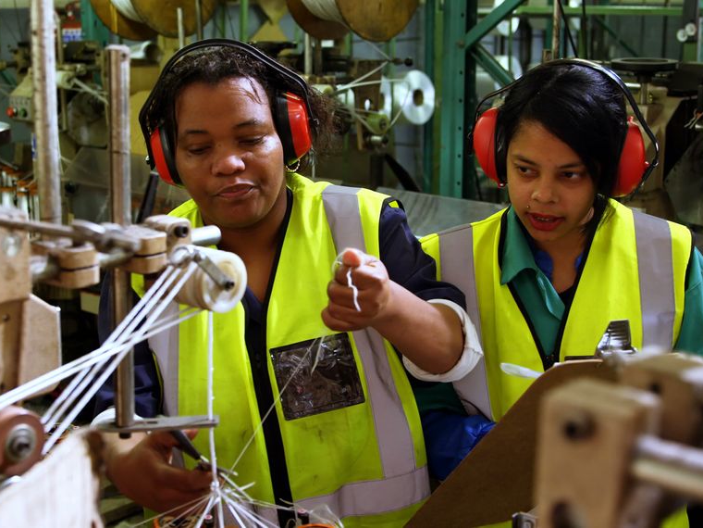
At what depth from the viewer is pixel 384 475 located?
1.80m

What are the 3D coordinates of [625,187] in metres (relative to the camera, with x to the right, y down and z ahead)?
(0.52, -0.14, 1.88)

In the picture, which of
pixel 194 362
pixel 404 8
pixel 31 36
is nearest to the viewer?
pixel 31 36

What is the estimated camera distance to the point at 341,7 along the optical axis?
397cm

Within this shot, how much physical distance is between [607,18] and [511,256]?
633cm

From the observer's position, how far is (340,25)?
14.4ft

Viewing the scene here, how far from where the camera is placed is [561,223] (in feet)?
6.15

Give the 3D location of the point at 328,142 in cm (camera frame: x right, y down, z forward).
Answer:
(-5, -26, 210)

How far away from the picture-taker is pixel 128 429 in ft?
3.82

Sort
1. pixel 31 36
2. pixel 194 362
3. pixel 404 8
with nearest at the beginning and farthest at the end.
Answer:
pixel 31 36
pixel 194 362
pixel 404 8

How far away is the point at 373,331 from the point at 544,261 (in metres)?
0.39

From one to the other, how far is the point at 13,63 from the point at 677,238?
4.26 meters

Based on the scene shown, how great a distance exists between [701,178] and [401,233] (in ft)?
7.78

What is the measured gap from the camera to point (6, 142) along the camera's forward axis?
121 centimetres

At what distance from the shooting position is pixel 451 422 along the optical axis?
73.7 inches

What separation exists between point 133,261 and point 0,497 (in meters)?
0.31

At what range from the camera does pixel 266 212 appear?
5.90ft

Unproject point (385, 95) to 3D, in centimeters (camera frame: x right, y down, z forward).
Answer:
(15, -75, 443)

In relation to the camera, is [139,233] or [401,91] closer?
[139,233]

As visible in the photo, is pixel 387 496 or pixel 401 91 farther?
pixel 401 91

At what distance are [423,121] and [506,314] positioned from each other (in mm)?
2770

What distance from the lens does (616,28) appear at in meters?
8.04

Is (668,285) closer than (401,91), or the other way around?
(668,285)
